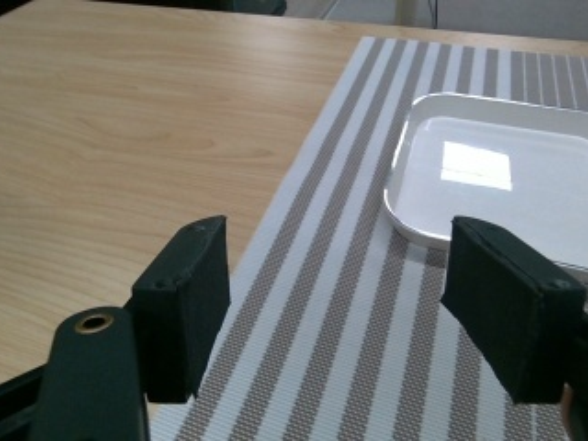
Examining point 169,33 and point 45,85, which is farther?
point 169,33

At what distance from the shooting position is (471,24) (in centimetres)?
180.8

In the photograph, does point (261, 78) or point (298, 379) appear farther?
point (261, 78)

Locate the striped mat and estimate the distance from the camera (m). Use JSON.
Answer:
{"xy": [350, 184], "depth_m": 0.278}

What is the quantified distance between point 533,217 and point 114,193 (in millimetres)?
285

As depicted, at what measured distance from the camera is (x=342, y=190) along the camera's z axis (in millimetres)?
275

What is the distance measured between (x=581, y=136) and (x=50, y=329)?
37.4cm

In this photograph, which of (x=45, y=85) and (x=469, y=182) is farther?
(x=45, y=85)

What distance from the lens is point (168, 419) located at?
18.5 centimetres

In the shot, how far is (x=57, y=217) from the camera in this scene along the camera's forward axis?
0.281m

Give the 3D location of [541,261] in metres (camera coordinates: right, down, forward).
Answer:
(0.047, 0.008, 0.074)

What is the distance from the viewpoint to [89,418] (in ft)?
0.161

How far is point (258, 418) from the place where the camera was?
0.182 meters

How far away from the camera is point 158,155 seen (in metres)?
0.319

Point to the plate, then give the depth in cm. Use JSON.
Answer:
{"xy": [524, 180], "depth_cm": 26.7}

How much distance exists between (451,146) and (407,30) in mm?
206

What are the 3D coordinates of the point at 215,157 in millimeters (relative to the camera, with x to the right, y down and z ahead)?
(-60, -49, 311)

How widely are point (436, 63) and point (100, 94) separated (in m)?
0.326

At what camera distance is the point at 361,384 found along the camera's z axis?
0.616ft
